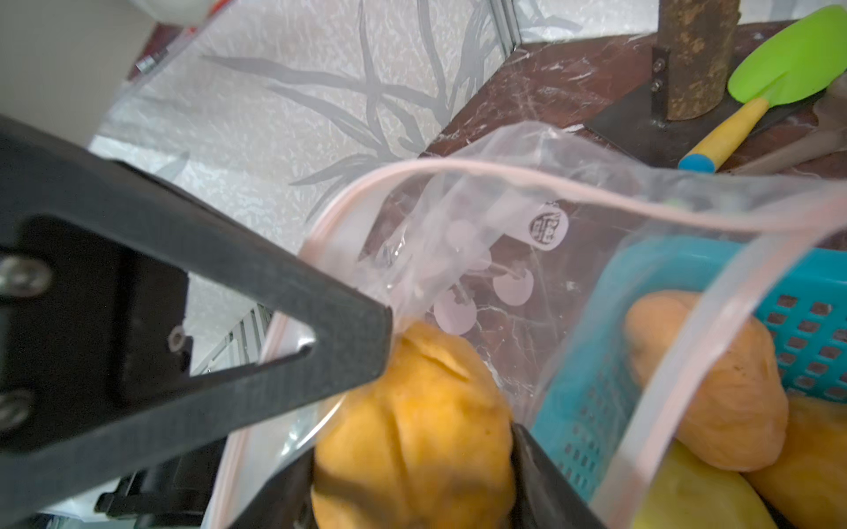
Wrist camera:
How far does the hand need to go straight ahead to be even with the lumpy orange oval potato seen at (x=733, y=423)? 1.2 inches
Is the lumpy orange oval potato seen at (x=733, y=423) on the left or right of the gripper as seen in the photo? right
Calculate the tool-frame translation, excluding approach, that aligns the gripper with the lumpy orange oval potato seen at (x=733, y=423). right by 5.8 inches, down by 1.3 inches
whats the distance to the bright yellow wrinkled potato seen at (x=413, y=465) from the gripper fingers 1.0 inches
